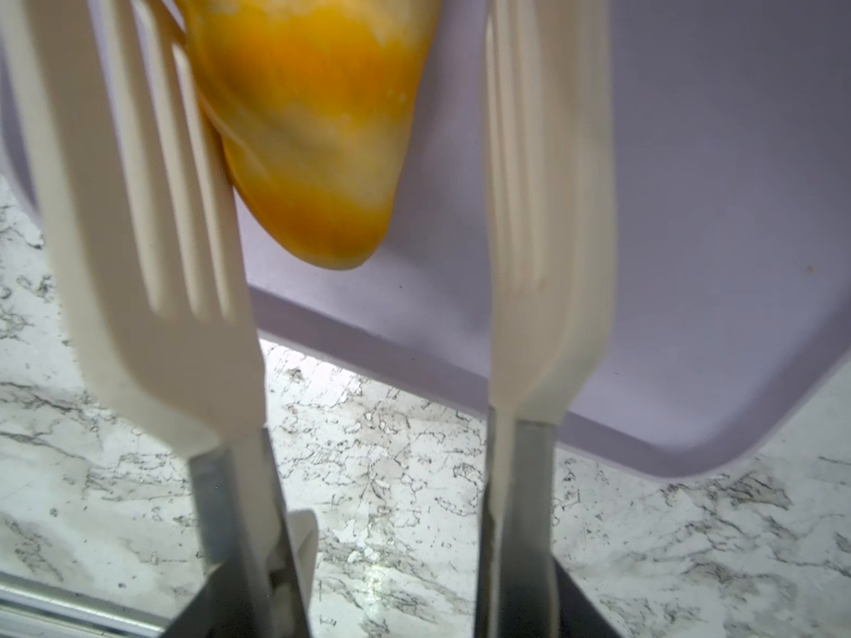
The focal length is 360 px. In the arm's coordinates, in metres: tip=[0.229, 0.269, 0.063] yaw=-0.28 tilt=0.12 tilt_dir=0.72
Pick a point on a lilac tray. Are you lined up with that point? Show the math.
Lilac tray: at (771, 100)
Going straight down, the gripper lands at: (388, 399)
Error right in the image ≈ 0.114 m
Error up in the image ≈ 0.098 m
Image right, in the arm's axes = (cos(yaw), sin(yaw)) = (cos(-0.28), sin(-0.28)) = (0.961, -0.276)
Image up, in the arm's axes = (-sin(yaw), cos(yaw)) = (0.276, 0.961)
Move = error right × image right + error up × image up = 0.114 × (0.961, -0.276) + 0.098 × (0.276, 0.961) = (0.137, 0.063) m
New position = tip + move = (0.229, 0.269) + (0.137, 0.063) = (0.366, 0.332) m
Length of the move = √(0.137² + 0.063²) = 0.151 m
Lined up (within 0.02 m)? 0.151 ≥ 0.02, so no
